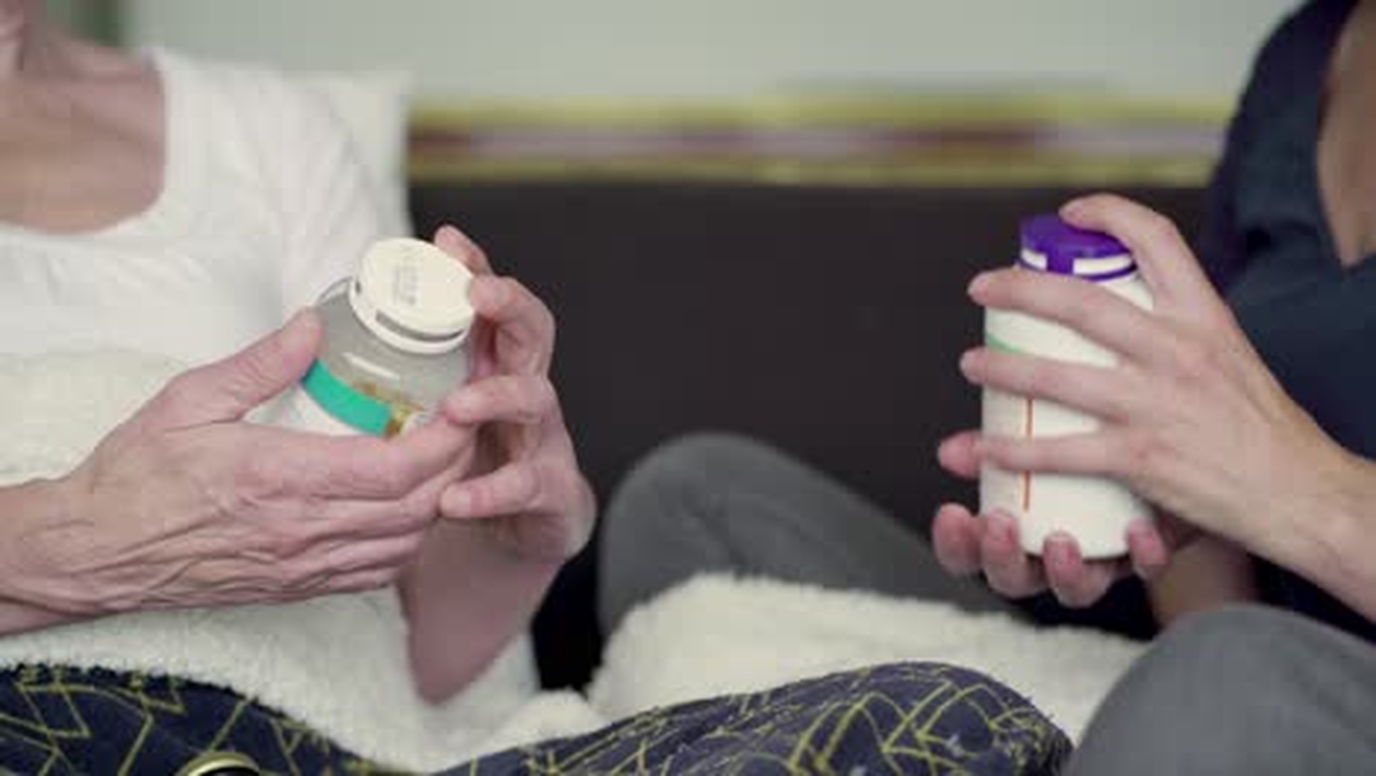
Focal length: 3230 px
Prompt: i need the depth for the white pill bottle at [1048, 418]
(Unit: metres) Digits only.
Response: 1.213

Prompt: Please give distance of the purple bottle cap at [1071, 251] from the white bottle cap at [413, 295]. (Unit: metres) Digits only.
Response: 0.246

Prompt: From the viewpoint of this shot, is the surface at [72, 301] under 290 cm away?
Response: yes

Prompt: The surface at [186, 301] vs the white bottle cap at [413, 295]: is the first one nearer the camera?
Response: no

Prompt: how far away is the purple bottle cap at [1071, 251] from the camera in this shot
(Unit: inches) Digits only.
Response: 47.2

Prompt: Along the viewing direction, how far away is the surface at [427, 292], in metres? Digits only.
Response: 1.153

